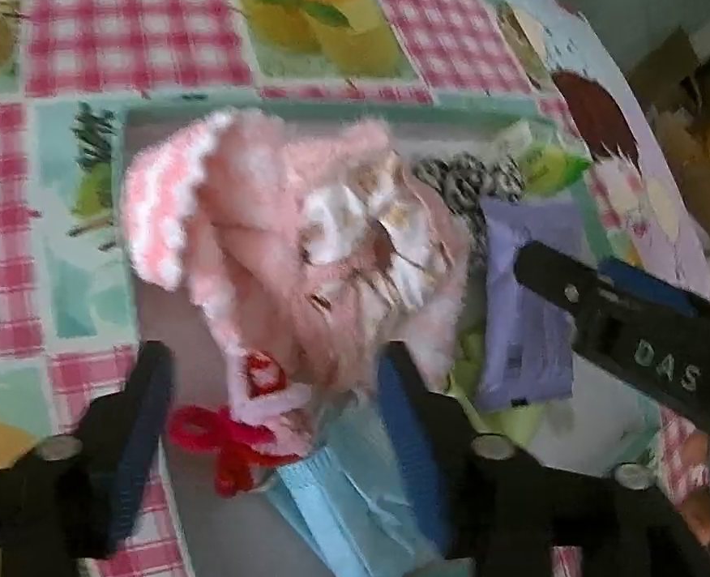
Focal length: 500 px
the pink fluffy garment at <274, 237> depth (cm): 18.7
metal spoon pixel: Metal spoon not visible
